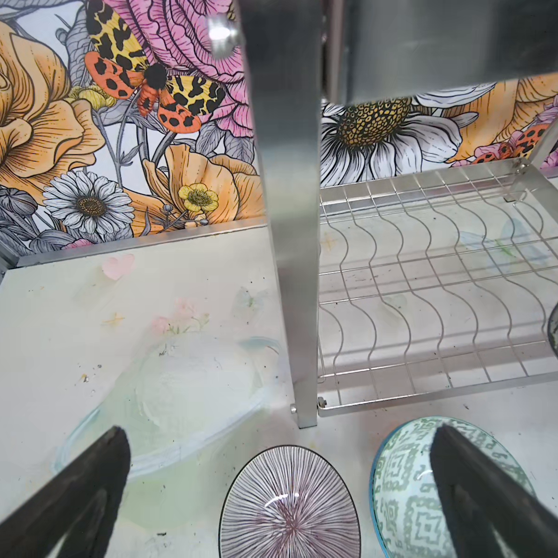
If the image were mirrored left to right before planning, on which side, left or right, would the green geometric bowl located at <407, 497> appear? left
Suppose a half-photo thumbnail must include the part of the green geometric bowl located at <407, 497>. Which half, left or right, should it show? right
